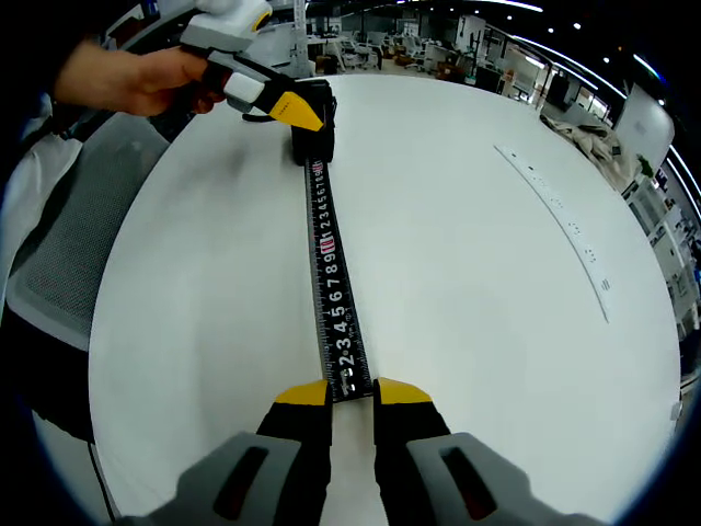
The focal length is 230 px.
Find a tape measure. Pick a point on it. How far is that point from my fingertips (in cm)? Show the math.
Where the fingertips would meet: pixel (361, 376), depth ≈ 12.5 cm
Tape measure: pixel (346, 369), depth ≈ 11.6 cm
Forward = object depth − fingertip depth = 11.6 − 12.5 = -0.9 cm
Right of the fingertips ≈ -0.8 cm
Down from the fingertips ≈ -0.9 cm
Distance = √(forward² + right² + down²) = √((-0.9)² + (-0.8)² + (-0.9)²) = 1.5 cm
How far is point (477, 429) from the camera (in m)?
0.11
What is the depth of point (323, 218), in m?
0.17
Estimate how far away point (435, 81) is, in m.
0.49
